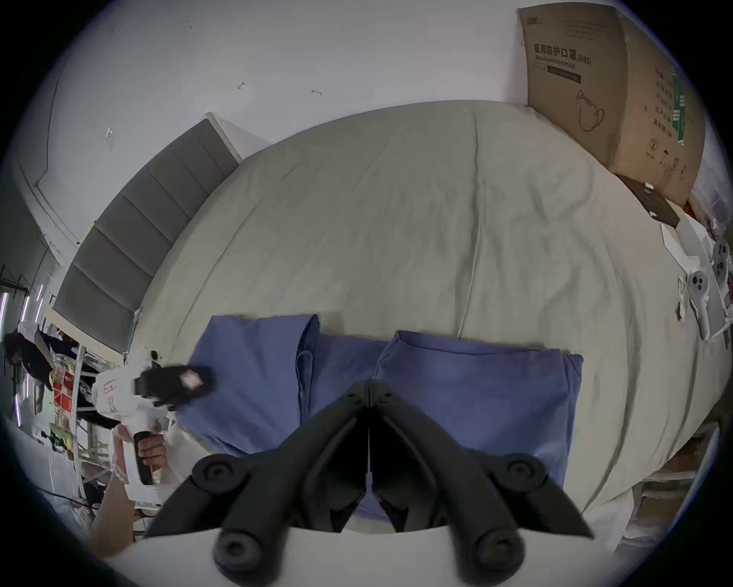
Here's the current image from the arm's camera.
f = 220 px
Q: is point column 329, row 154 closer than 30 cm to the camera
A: No.
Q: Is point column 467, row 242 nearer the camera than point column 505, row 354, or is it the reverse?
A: Point column 505, row 354.
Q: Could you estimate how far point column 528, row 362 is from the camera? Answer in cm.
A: Estimated at 15.5 cm.
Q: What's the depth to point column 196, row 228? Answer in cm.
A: It's 59.8 cm away.
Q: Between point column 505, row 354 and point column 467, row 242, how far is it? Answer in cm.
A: It's about 14.2 cm.
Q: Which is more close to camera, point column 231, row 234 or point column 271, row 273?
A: Point column 271, row 273 is in front.
